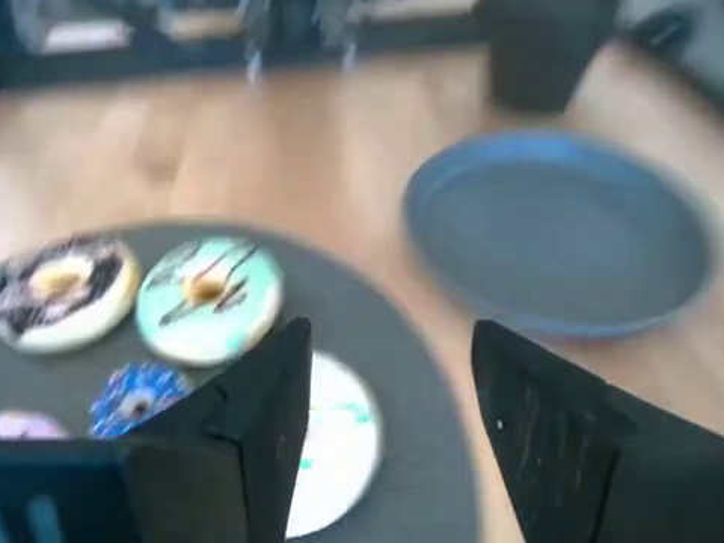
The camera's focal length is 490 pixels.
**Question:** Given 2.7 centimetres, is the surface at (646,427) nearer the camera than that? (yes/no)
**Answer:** No.

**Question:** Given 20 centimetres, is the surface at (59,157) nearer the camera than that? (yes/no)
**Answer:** No.

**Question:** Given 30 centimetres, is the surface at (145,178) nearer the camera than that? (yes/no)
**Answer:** No.

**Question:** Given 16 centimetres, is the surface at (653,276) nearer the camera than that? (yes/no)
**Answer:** No.

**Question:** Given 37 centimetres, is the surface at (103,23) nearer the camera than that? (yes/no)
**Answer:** No.

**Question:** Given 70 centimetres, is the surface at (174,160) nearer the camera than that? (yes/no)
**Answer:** Yes.

